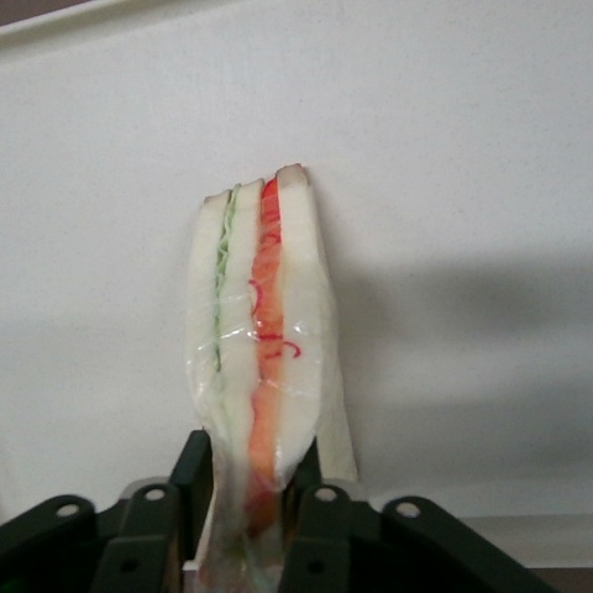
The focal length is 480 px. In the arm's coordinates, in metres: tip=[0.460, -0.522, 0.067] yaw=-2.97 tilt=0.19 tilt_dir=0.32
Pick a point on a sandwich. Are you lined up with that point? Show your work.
Sandwich: pixel (263, 321)
Spot straight below the gripper: (254, 456)
Offset right in the picture: about 0.005 m
Offset up in the picture: about 0.048 m
Picture right, in the arm's axes = (cos(yaw), sin(yaw)) = (cos(-2.97), sin(-2.97)) = (-0.985, -0.171)
Picture up, in the arm's axes = (-sin(yaw), cos(yaw)) = (0.171, -0.985)
Move = offset right * picture right + offset up * picture up = 0.005 * (-0.985, -0.171) + 0.048 * (0.171, -0.985) = (0.003, -0.048) m
Goal = tip + move = (0.460, -0.522) + (0.003, -0.048) = (0.463, -0.570) m
Distance to move = sqrt(0.003^2 + (-0.048)^2) = 0.048 m
Lined up (within 0.02 m)? 0.048 >= 0.02, so no
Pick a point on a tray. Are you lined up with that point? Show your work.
Tray: pixel (509, 148)
Spot straight below the gripper: (254, 456)
Offset right in the picture: about 0.090 m
Offset up in the picture: about 0.105 m
Picture right, in the arm's axes = (cos(yaw), sin(yaw)) = (cos(-2.97), sin(-2.97)) = (-0.985, -0.171)
Picture up, in the arm's axes = (-sin(yaw), cos(yaw)) = (0.171, -0.985)
Move = offset right * picture right + offset up * picture up = 0.090 * (-0.985, -0.171) + 0.105 * (0.171, -0.985) = (-0.071, -0.119) m
Goal = tip + move = (0.460, -0.522) + (-0.071, -0.119) = (0.389, -0.641) m
Distance to move = sqrt((-0.071)^2 + (-0.119)^2) = 0.139 m
Lined up (within 0.02 m)? 0.139 >= 0.02, so no
